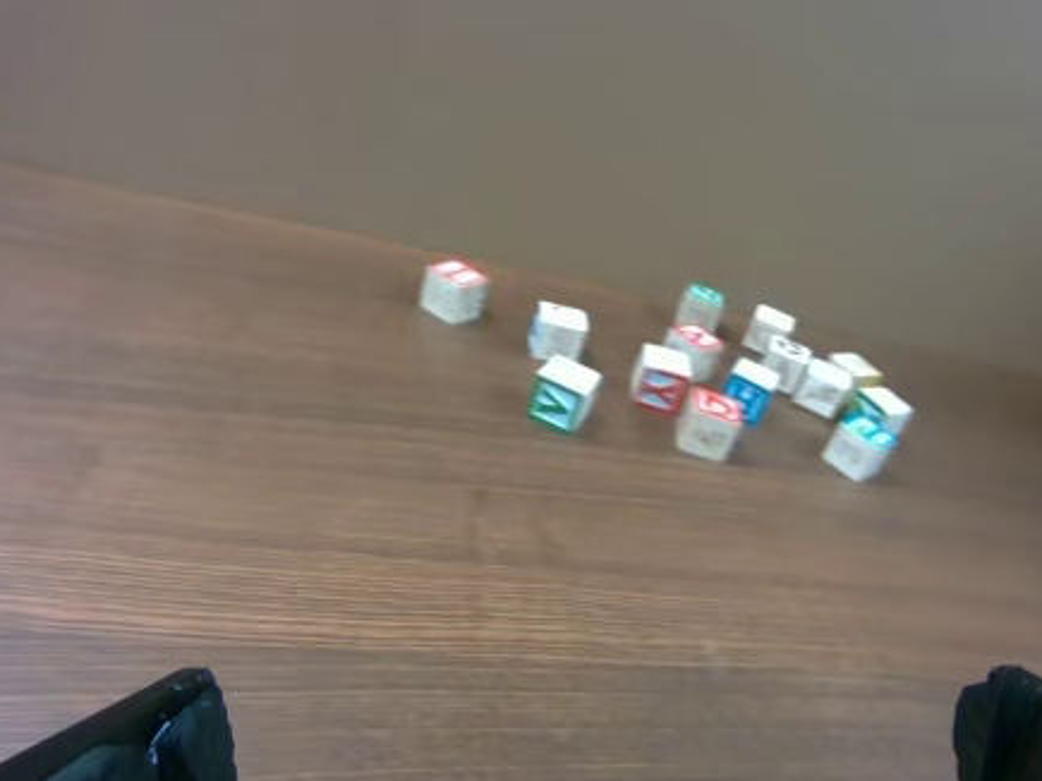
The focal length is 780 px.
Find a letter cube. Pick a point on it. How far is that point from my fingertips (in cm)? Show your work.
Where the fingertips would meet: at (595, 709), depth ≈ 9.5 cm
Letter cube: at (451, 298), depth ≈ 50.9 cm
Ahead = object depth - fingertip depth = 50.9 - 9.5 = 41.4 cm
Right of the fingertips ≈ -9.8 cm
Down from the fingertips ≈ -12.3 cm
Total distance = sqrt(ahead^2 + right^2 + down^2) = sqrt(41.4^2 + (-9.8)^2 + (-12.3)^2) = 44.3 cm
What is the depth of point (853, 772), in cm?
31.5
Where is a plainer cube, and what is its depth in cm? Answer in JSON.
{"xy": [750, 386], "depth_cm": 51.6}
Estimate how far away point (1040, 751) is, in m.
0.08
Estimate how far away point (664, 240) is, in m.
0.64
